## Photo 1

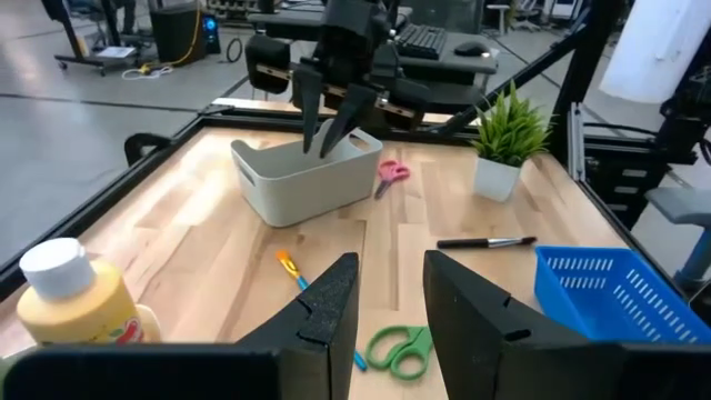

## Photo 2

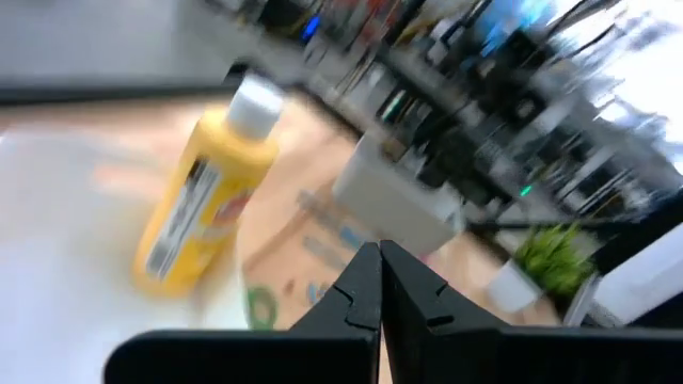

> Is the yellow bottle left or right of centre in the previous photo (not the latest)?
left
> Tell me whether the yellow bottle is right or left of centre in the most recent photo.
left
